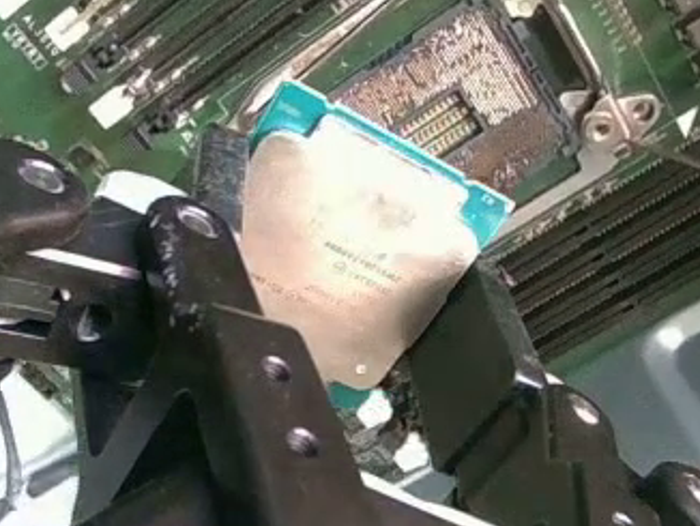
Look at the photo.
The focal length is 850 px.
Check if the spot at (x=327, y=417) is closer to camera than the spot at (x=473, y=492). Answer yes or no.
Yes
Depth-wise, the spot at (x=679, y=46) or the spot at (x=409, y=149): which comes first?
spot at (x=409, y=149)
what depth is the spot at (x=142, y=280) at
I need it in centimetres. Number only.
10.5
The spot at (x=363, y=445) — depth in centimetres? Number only.
28.0
Along the viewing direction, how far away is the spot at (x=595, y=415) in centimetres? Number only.
12.3
Length of the straight line joining the spot at (x=327, y=417) and the spot at (x=473, y=492) in centimetres? Number only.
4.5
